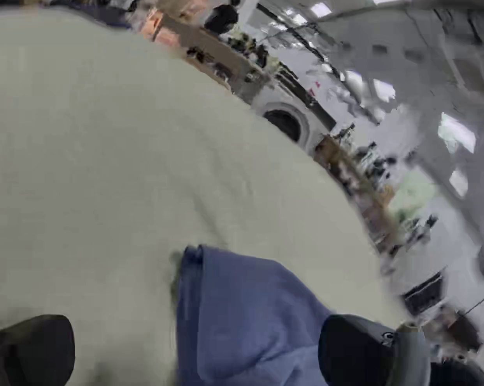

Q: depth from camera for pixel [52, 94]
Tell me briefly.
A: Pixel [52, 94] sits about 7.0 in away.
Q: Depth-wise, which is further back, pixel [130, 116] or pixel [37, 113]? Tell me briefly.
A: Pixel [130, 116], by depth.
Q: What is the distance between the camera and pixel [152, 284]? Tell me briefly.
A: Estimated at 5.6 in.
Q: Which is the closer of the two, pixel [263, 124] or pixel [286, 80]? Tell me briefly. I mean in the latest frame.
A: That's pixel [263, 124].
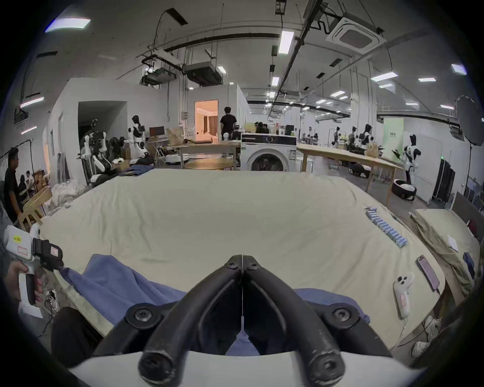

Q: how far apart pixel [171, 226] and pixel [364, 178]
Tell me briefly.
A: Around 175.0 in.
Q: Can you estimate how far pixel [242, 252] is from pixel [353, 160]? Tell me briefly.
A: It's about 65.4 in.
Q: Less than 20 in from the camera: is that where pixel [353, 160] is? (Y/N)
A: N
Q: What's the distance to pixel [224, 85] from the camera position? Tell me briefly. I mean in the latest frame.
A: Depth: 197.7 in.
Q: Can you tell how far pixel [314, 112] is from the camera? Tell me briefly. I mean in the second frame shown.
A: Somewhere near 242.0 in.
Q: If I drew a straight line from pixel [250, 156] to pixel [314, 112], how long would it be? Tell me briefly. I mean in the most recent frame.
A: My estimate is 281.3 in.
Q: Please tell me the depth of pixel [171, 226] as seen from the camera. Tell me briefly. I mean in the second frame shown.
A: Roughly 16.8 in.
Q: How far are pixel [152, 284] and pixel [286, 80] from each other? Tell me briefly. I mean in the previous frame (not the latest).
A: Looks like 58.8 in.
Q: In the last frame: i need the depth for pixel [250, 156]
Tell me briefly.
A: Its depth is about 57.3 in.
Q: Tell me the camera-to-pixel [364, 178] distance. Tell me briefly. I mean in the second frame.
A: 117.2 in, roughly.
